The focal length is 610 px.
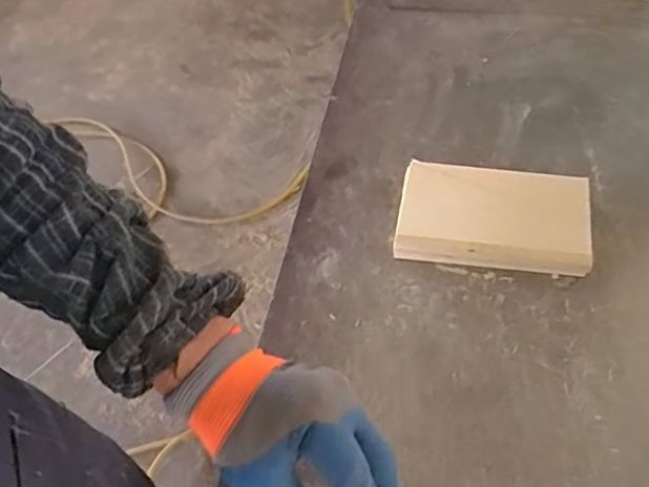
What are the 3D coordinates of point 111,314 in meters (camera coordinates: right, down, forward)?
(-0.129, 0.043, 0.371)

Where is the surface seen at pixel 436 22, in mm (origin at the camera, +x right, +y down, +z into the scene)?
(175, -346, 957)

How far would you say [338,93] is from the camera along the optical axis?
78.2cm

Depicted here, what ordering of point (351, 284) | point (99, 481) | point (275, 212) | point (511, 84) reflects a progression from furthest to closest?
point (275, 212), point (511, 84), point (351, 284), point (99, 481)

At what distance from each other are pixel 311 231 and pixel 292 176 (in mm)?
1172

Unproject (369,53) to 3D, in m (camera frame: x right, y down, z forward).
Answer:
(0.064, -0.275, 0.882)

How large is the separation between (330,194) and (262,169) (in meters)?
1.180

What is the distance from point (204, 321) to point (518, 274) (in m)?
0.340

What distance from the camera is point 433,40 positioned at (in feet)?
2.837

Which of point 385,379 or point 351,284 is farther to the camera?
point 351,284

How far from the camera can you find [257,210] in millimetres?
1654

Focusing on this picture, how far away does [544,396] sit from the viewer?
0.525 metres

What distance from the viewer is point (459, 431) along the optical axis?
0.510m

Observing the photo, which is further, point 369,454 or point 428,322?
point 428,322

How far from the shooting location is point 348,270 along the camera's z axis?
626 mm

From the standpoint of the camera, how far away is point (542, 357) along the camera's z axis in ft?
1.786

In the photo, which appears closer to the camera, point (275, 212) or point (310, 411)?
point (310, 411)

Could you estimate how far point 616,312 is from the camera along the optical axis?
578 mm

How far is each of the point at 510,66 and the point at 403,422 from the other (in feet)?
1.727

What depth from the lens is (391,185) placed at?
0.682 meters

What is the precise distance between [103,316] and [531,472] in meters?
0.349

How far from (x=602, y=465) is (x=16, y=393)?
452 millimetres

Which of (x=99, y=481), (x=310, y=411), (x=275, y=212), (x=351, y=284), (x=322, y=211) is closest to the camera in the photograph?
(x=310, y=411)
